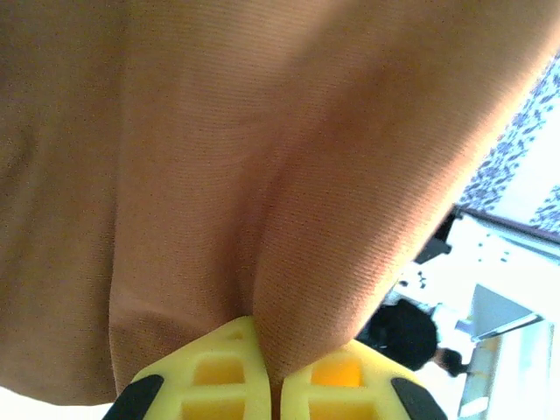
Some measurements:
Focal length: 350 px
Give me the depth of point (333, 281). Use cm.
7.0 centimeters

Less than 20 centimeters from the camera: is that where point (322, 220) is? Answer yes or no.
Yes

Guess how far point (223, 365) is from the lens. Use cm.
7.2 centimeters

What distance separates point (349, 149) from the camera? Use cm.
7.5 centimeters

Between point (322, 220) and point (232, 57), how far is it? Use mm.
43 millimeters

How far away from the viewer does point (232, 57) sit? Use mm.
80 millimeters

